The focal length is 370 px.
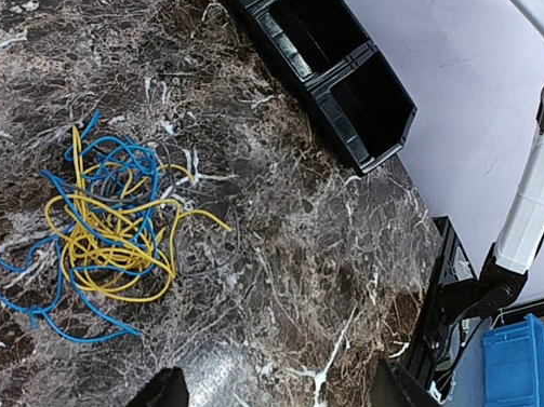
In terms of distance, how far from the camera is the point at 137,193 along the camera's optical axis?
10.21 inches

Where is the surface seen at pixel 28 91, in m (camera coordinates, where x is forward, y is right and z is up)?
(0.218, -0.175, 0.079)

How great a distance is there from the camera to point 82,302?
0.207m

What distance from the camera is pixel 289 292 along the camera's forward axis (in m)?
0.333

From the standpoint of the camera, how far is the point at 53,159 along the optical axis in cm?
22.1

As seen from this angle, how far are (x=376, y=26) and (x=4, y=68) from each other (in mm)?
585

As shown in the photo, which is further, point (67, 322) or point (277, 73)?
point (277, 73)

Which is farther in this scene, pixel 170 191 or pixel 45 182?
pixel 170 191

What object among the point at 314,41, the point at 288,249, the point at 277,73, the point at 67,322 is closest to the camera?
the point at 67,322

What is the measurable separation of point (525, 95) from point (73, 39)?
2.139ft

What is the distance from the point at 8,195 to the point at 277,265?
22.9 centimetres

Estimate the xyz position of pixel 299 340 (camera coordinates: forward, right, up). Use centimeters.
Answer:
(32.1, 2.4, -12.5)

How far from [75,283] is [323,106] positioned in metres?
0.323

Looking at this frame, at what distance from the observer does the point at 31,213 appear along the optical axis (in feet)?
0.660

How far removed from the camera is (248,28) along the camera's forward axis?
1.372 feet

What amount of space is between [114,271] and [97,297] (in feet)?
0.071

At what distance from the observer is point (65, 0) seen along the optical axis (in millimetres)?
257

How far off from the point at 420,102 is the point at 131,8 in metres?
0.514

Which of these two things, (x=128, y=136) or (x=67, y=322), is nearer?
(x=67, y=322)

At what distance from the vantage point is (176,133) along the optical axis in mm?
303

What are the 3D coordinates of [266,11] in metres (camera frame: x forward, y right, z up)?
(0.391, -0.006, 0.223)

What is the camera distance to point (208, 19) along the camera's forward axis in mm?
382

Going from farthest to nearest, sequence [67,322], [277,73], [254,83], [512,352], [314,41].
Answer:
[512,352] > [314,41] > [277,73] > [254,83] > [67,322]
